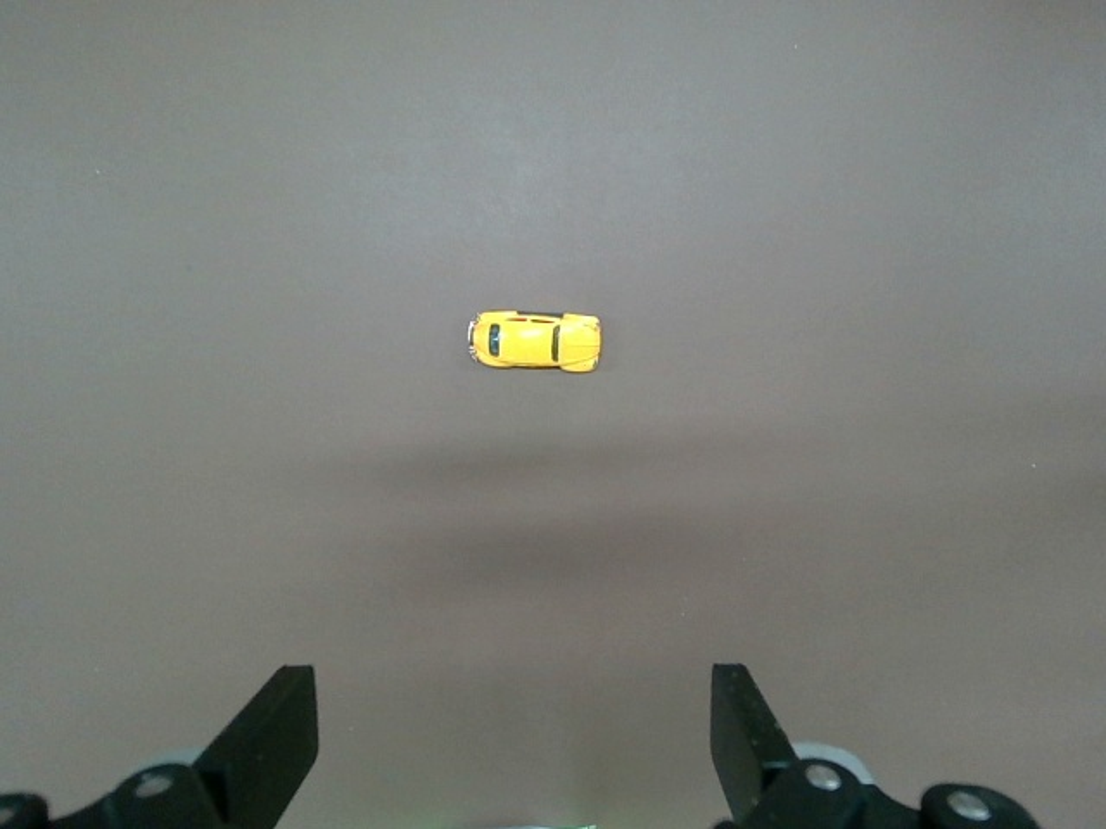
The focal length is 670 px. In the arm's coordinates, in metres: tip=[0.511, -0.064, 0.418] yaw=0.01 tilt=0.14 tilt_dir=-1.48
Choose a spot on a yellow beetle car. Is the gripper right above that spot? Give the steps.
Yellow beetle car: at (505, 337)
Where the gripper would land: (540, 383)
Offset right in the picture ≈ -0.027 m
Offset up in the picture ≈ 0.043 m
Picture right, in the arm's axes = (cos(yaw), sin(yaw)) = (cos(0.01), sin(0.01)) = (1.000, 0.010)
Picture up, in the arm's axes = (-sin(yaw), cos(yaw)) = (-0.010, 1.000)
Move = offset right · picture right + offset up · picture up = -0.027 · (1.000, 0.010) + 0.043 · (-0.010, 1.000) = (-0.027, 0.043) m
New position = tip + move = (0.511, -0.064) + (-0.027, 0.043) = (0.484, -0.021) m
Distance to move = √((-0.027)² + 0.043²) = 0.051 m
Lined up (within 0.02 m)? 0.051 ≥ 0.02, so no
